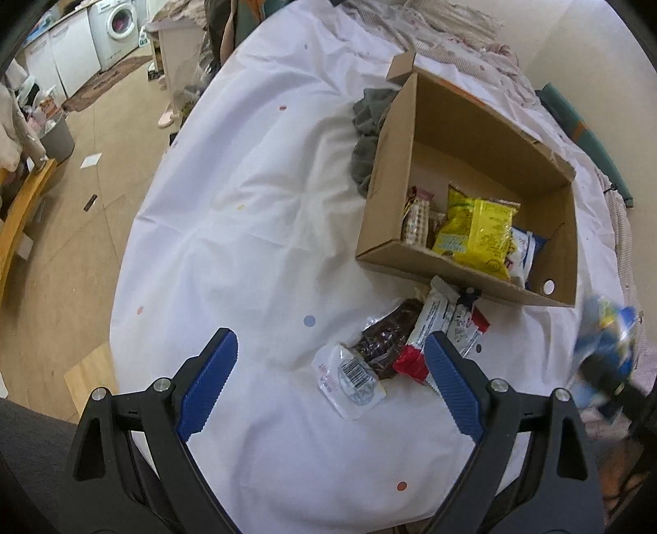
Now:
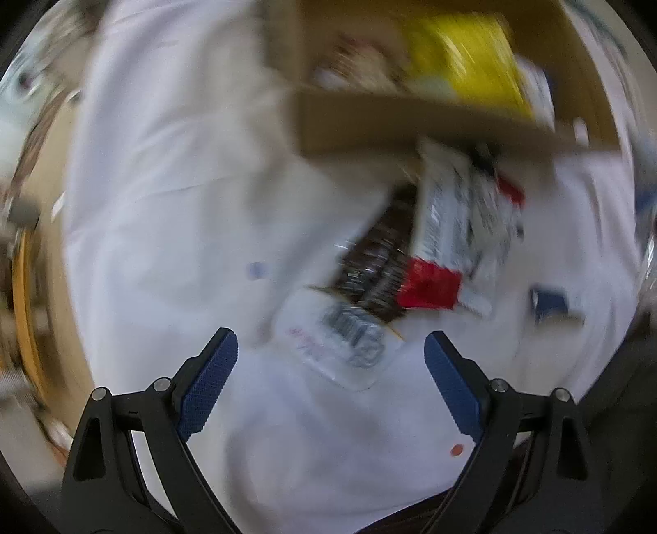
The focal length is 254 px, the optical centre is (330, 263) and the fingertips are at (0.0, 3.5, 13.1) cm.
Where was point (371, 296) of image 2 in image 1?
[376, 360]
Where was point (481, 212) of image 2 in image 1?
[456, 329]
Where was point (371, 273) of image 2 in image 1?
[379, 347]
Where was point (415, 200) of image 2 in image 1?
[420, 312]
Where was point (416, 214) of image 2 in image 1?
[418, 320]
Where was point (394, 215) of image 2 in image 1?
[403, 317]
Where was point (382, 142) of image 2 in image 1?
[410, 271]
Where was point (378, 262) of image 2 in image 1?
[387, 342]
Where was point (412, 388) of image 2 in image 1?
[382, 429]
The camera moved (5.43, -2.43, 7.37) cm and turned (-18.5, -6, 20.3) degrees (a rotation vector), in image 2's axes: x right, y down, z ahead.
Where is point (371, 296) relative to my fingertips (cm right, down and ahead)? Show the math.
Same point in image 1: (376, 360)
Lens distortion: too large to triangulate
Depth by eye ≈ 13.9 cm
Right of the camera = (x - centre x) × depth / focal length = (371 - 330) × 13.9 / 254 = 2.2 cm
Down from the camera = (y - centre y) × depth / focal length = (296 - 263) × 13.9 / 254 = 1.8 cm
Offset = (right, down, depth) - fingertips = (2.2, 1.8, 13.9) - (0.0, 3.5, 13.1) = (2.2, -1.7, 0.8) cm
Would the fingertips close on that exact spot? maybe
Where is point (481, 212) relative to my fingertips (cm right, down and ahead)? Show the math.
Same point in image 1: (456, 329)
Lens distortion: too large to triangulate
Depth by eye ≈ 13.9 cm
Right of the camera ≈ 9.7 cm
Down from the camera ≈ -3.2 cm
Offset = (right, down, depth) - fingertips = (9.7, -3.2, 13.9) - (0.0, 3.5, 13.1) = (9.7, -6.7, 0.8) cm
Would the fingertips close on that exact spot? no
